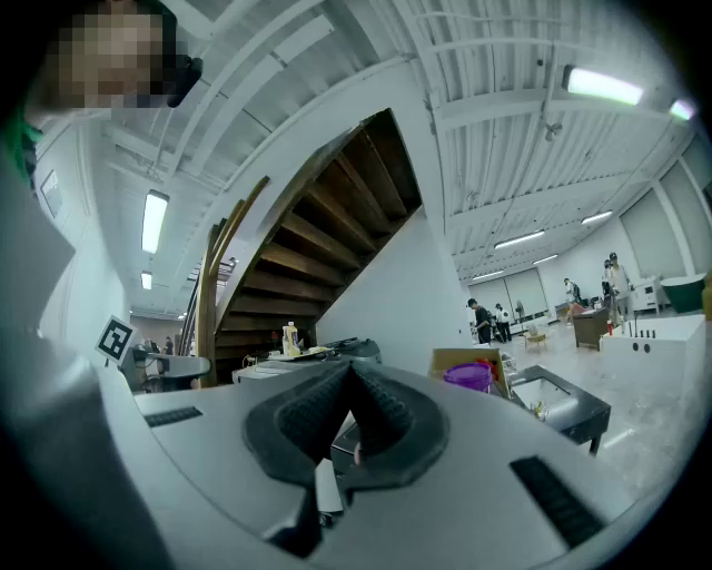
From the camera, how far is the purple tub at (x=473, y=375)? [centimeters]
45.0 centimeters

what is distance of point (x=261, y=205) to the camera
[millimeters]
1355 millimeters

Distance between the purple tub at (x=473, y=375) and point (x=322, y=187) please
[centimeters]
138.5 centimeters

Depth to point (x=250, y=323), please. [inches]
61.6 inches

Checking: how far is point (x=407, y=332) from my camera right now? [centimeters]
174.3 centimeters

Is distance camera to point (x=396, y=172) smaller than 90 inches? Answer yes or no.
Yes

